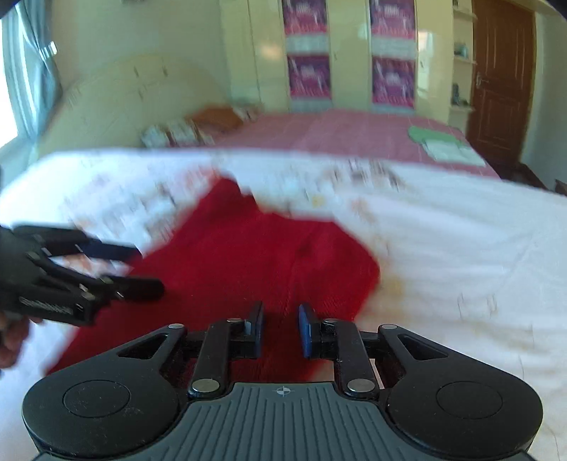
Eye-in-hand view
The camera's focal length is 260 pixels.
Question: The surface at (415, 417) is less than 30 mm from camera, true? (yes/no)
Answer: no

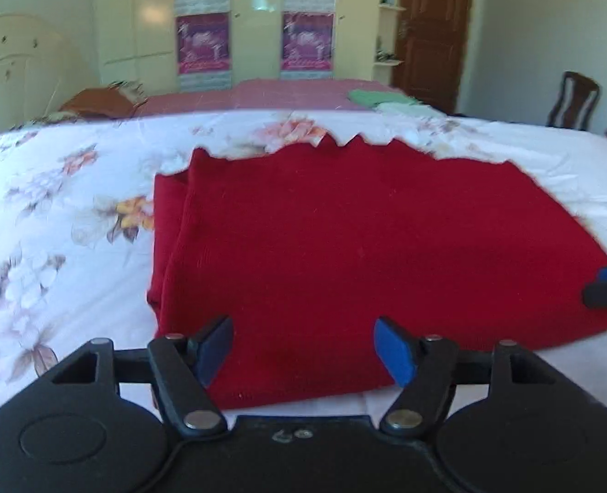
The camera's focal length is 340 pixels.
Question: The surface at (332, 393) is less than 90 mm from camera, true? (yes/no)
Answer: no

